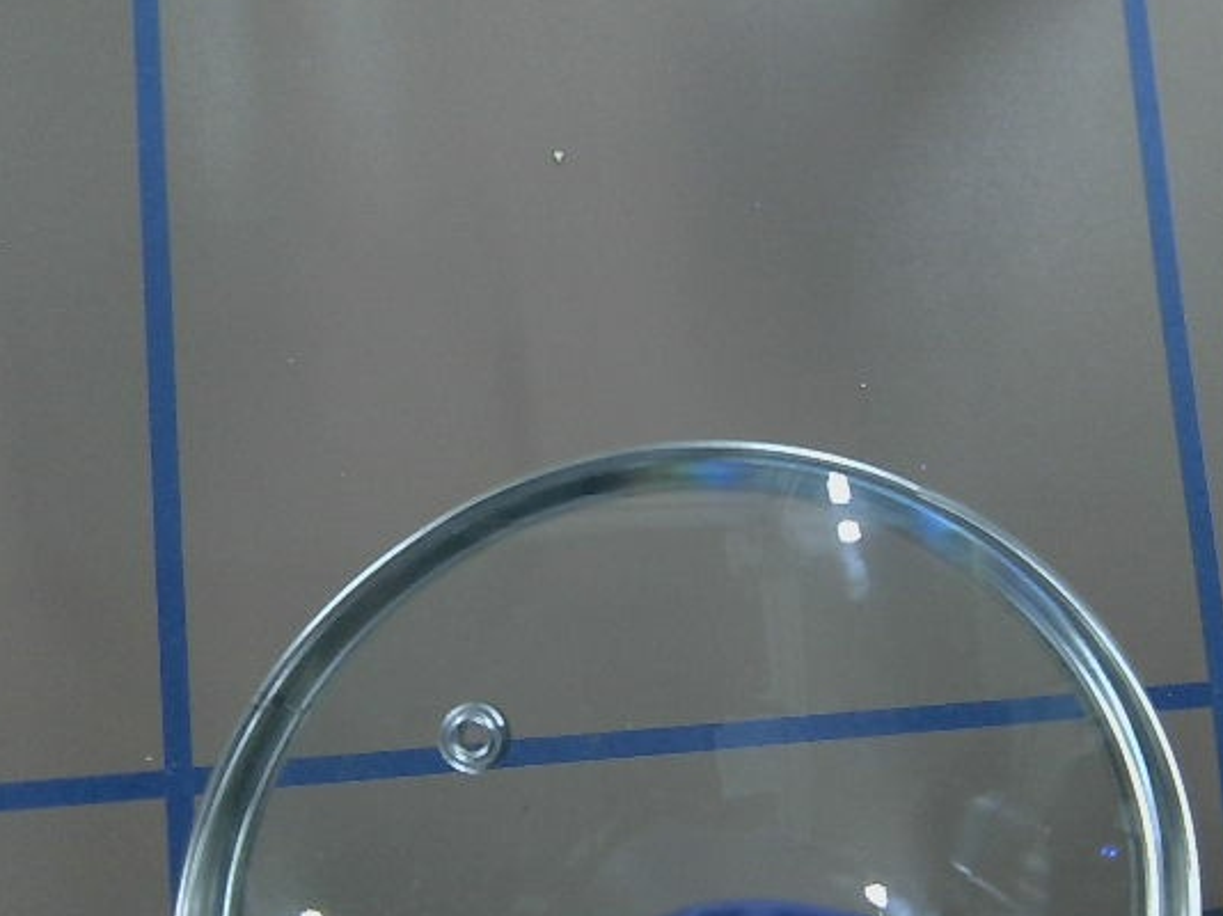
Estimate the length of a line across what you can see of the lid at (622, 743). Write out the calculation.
Actual span ≈ 18.2 cm
Opposite edges: (232, 743), (1164, 743)
Span in the image = 1164 - 232 = 932 px
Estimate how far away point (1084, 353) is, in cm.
42.9
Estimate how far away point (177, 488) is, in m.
0.40
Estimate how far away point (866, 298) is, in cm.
42.3
